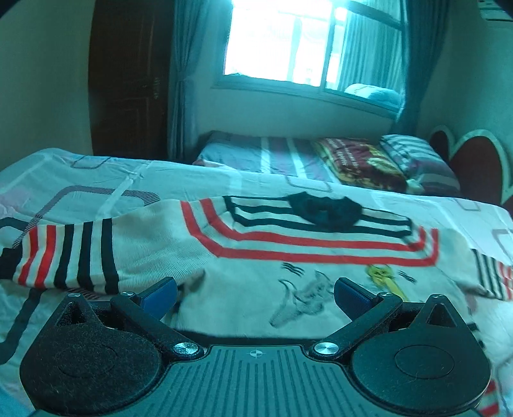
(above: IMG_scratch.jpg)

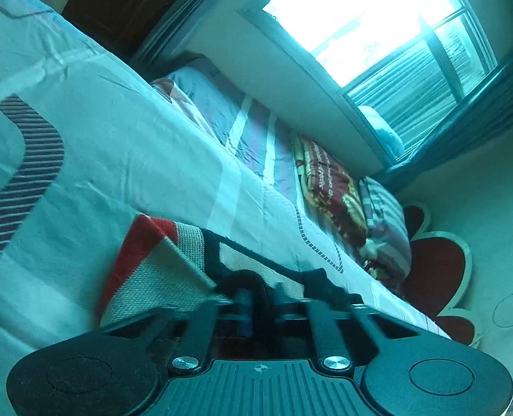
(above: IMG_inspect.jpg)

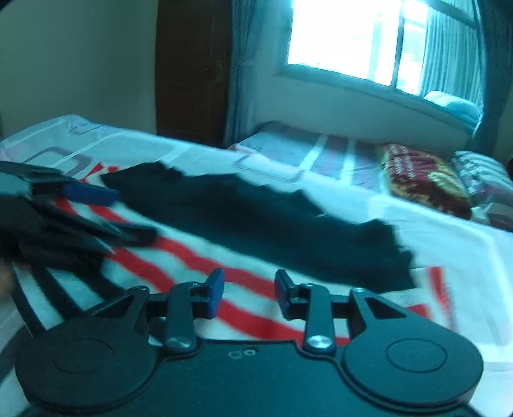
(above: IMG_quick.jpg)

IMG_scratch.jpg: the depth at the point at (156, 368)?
About 5.0 centimeters.
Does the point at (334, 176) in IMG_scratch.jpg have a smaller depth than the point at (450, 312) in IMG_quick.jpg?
No.
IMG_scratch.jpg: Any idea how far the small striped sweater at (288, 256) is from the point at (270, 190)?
About 19.0 centimeters.
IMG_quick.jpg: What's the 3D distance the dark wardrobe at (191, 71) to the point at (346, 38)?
About 126.5 centimeters.
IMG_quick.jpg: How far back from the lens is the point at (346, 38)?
About 128.8 centimeters.
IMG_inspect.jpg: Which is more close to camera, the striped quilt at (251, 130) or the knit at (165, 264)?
The knit.
